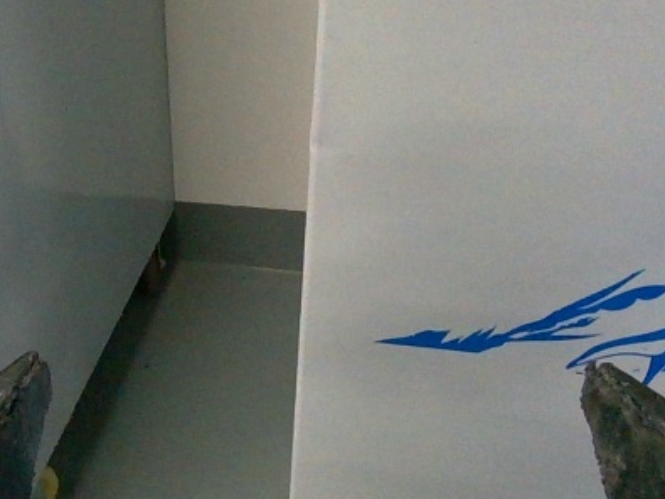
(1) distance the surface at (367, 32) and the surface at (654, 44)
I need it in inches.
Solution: ~3.5 inches
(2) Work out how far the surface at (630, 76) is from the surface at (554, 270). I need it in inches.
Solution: ~3.1 inches
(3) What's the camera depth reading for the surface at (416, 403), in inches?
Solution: ~12.5 inches
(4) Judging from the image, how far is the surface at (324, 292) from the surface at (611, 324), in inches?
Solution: ~4.7 inches
